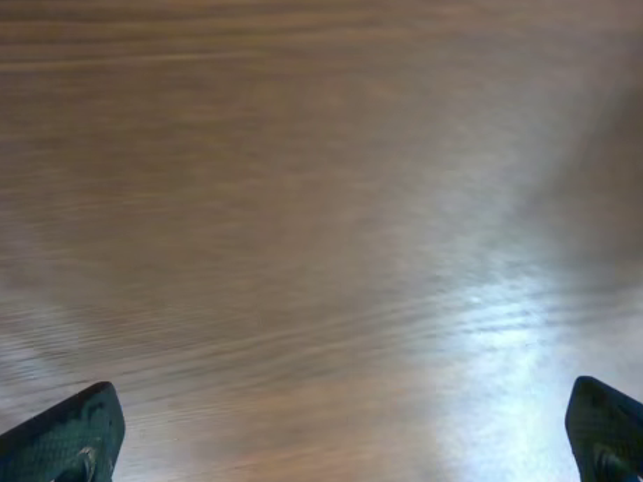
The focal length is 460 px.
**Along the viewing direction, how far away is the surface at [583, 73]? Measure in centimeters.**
~20.1 centimeters.

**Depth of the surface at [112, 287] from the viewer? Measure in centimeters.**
~21.7 centimeters.

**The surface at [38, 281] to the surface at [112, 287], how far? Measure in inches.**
~1.2 inches.

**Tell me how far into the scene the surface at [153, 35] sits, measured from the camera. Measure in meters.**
~0.176 meters.

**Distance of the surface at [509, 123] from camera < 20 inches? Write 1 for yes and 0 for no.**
1

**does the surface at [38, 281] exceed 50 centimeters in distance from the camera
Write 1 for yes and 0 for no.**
0

